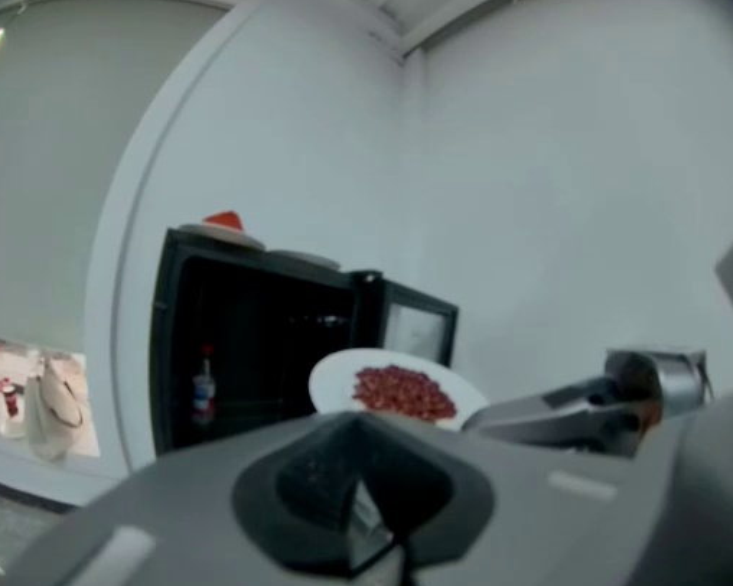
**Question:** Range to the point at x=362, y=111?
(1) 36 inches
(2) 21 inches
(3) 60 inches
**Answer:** (1)

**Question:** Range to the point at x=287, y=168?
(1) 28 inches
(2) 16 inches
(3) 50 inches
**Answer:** (1)

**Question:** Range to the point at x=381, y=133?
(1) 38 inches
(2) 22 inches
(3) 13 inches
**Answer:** (1)

